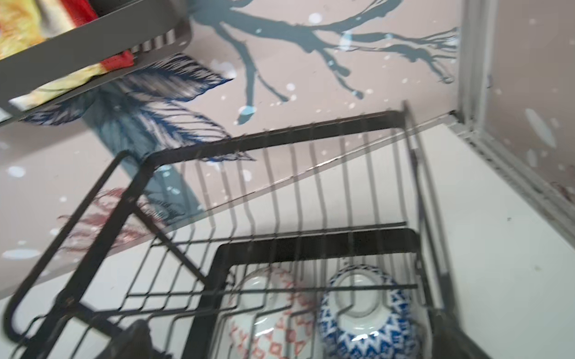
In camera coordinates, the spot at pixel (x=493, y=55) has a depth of 20 in.
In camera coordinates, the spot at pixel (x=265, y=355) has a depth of 14 in.
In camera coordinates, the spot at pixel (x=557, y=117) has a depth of 17 in.
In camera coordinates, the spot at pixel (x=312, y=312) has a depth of 15 in.
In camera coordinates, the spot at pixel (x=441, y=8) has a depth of 19 in.
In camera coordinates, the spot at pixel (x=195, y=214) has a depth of 26 in.
